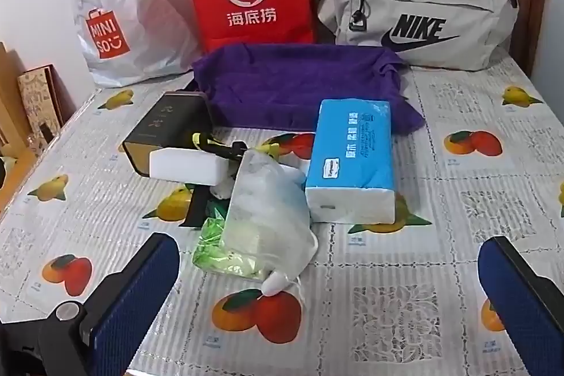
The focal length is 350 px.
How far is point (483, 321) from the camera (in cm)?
26.3
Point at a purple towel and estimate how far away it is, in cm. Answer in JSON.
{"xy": [256, 86], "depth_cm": 59.7}
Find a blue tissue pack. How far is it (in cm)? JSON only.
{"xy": [348, 179], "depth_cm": 34.3}
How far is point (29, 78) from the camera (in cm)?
76.5
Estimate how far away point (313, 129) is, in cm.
49.6
